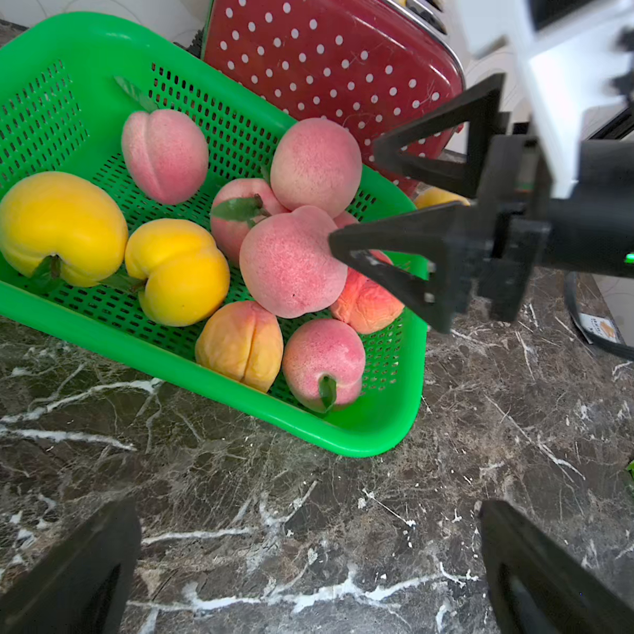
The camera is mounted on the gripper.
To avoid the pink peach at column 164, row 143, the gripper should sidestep right.
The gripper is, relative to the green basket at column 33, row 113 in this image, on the right.
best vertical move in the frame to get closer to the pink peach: up
